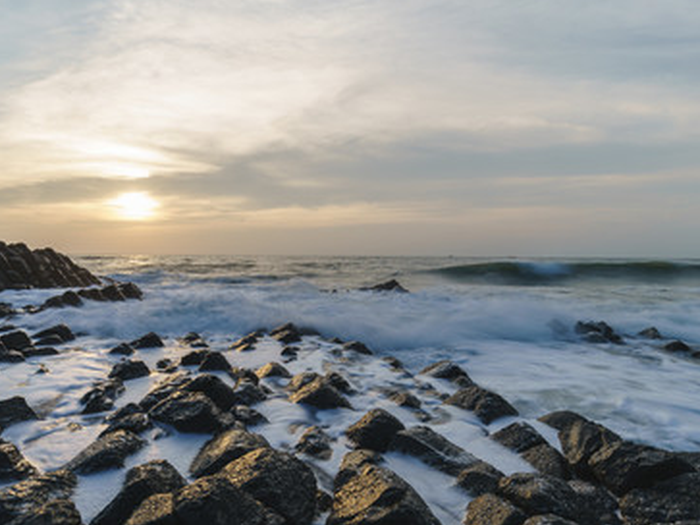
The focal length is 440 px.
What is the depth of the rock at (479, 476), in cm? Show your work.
Endpoints: (461, 469), (496, 492)
Actual size: about 26.9 cm
Size in pixels = sqrt((496 - 461)^2 + (492 - 469)^2) = 42 px
Distance from the camera = focal length * actual size / size in pixels = 440 * 26.9 / 42 = 281.8 cm
